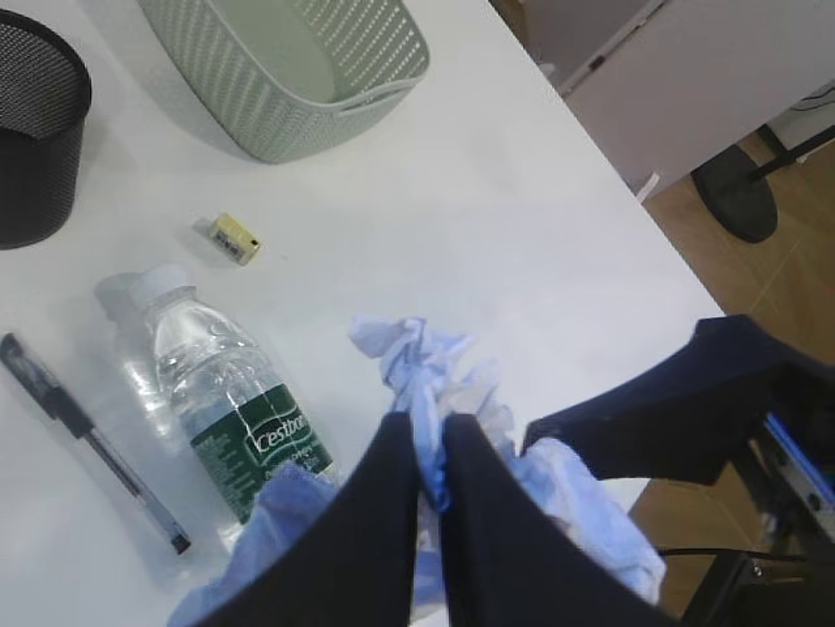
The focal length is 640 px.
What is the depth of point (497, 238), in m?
0.582
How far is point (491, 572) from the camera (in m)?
0.070
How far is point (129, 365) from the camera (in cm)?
37.9
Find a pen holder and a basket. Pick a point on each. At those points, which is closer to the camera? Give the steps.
Pen holder: pixel (45, 79), depth ≈ 34.5 cm
Basket: pixel (294, 75), depth ≈ 53.1 cm
Depths: 34.5 < 53.1
Answer: pen holder
